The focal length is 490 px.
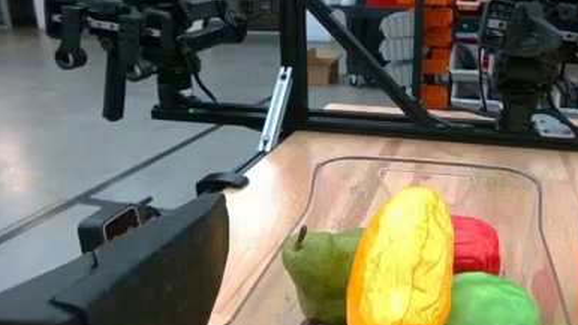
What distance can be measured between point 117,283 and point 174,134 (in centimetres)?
364.4

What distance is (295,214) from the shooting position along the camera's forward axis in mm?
531

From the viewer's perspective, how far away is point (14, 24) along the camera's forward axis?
19.567 ft

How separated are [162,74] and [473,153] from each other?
0.541 meters

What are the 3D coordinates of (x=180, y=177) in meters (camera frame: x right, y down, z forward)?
(-0.593, 0.077, 2.850)

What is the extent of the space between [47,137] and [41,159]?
47.6cm

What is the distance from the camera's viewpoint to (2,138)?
12.073ft

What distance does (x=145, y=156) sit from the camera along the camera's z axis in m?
3.220

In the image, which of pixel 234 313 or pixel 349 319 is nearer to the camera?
pixel 349 319

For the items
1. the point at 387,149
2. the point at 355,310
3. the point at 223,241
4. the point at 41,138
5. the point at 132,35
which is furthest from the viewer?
the point at 41,138

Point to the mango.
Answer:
(399, 276)

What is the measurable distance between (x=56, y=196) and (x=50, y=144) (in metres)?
0.968

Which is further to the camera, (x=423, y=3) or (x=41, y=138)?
(x=41, y=138)

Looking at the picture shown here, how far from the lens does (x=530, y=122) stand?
68.2 cm

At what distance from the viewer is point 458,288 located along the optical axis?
0.871ft

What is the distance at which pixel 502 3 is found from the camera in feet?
1.711

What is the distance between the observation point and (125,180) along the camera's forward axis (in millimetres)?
2854

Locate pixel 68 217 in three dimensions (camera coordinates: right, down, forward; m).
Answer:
(-1.035, 0.256, 2.500)
